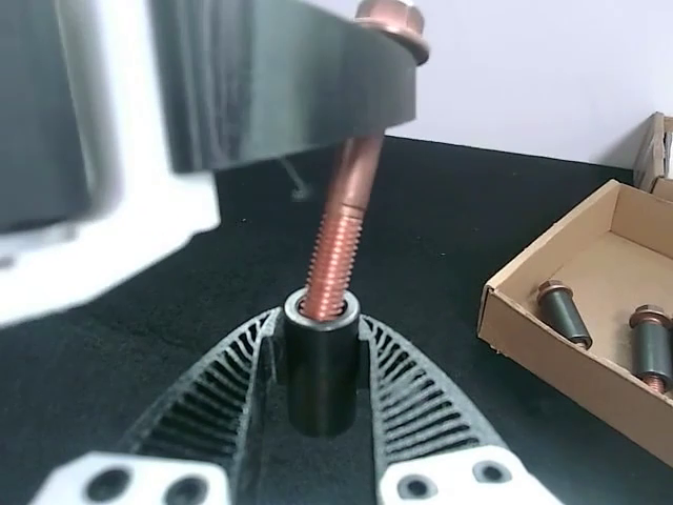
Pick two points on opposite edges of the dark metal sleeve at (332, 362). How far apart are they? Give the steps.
Physical size ≈ 1.8 cm
Endpoints: (286, 362), (358, 362)
Size in pixels = 358 - 286 = 72 px
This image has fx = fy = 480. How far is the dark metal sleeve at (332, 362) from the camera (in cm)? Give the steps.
Depth = focal length × physical size / size in pixels = 480 × 1.8 / 72 = 12.0 cm
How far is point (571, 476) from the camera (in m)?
0.23
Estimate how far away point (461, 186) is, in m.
0.42
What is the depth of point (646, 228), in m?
0.33
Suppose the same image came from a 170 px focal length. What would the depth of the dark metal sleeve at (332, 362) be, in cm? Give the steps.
Depth = focal length × physical size / size in pixels = 170 × 1.8 / 72 = 4.2 cm
